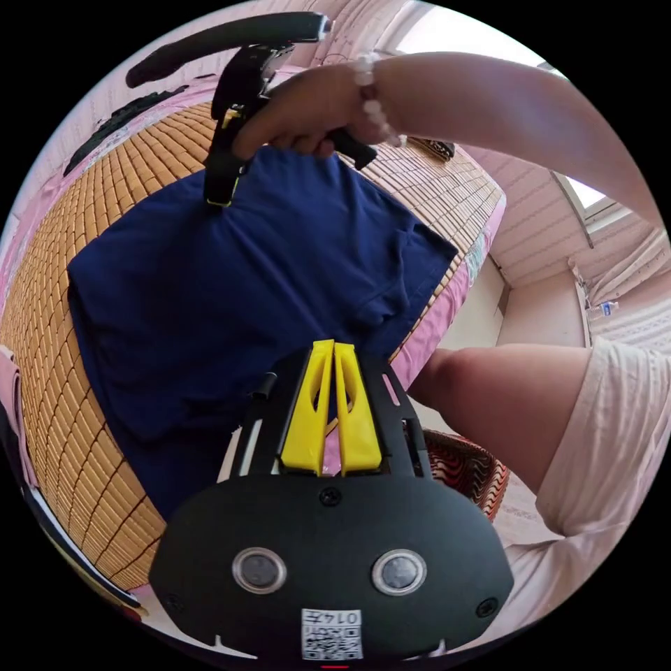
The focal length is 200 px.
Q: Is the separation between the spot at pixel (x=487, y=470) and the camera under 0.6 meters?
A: Yes.
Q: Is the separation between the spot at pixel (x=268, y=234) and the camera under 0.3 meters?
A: Yes.
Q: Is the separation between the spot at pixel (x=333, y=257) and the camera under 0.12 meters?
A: No.
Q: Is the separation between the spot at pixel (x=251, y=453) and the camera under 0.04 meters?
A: No.
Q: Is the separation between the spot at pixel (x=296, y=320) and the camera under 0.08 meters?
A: No.
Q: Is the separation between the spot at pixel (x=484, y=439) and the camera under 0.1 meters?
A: No.
